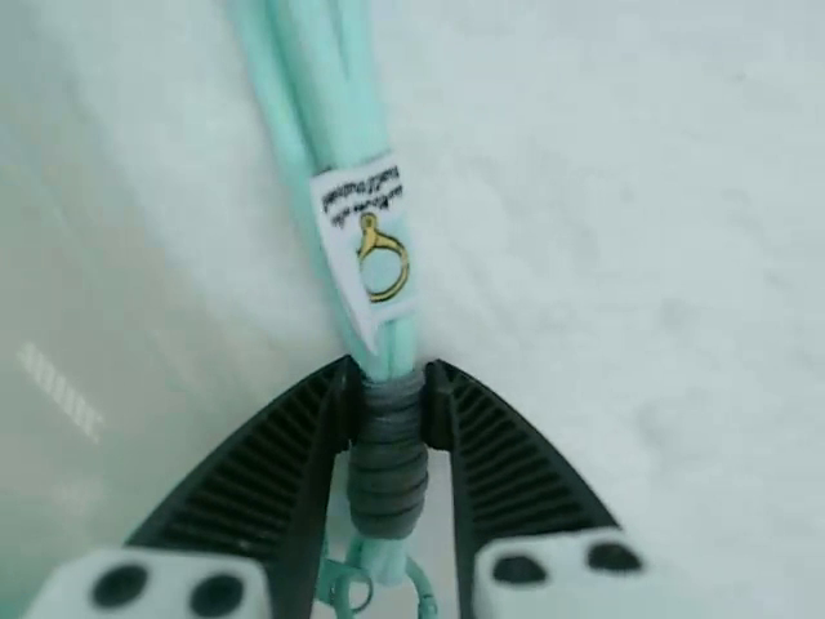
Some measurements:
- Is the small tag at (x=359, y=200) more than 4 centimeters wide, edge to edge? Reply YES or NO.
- NO
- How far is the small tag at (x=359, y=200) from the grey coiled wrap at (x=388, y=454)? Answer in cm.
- 5.4 centimeters
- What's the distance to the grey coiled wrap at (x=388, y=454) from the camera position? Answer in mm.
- 124 millimeters
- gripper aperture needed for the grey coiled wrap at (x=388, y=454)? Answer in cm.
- 1.6 centimeters
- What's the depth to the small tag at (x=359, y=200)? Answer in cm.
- 11.0 centimeters
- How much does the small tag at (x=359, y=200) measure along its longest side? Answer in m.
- 0.031 meters
